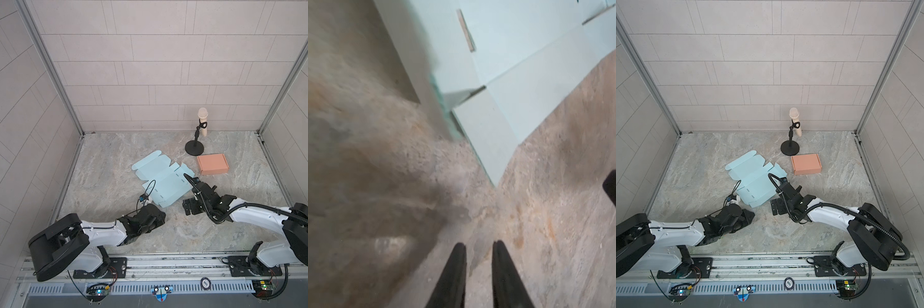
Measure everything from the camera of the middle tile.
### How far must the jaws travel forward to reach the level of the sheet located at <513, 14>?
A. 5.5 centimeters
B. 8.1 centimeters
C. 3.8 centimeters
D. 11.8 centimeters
B

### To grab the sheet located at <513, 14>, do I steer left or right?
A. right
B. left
A

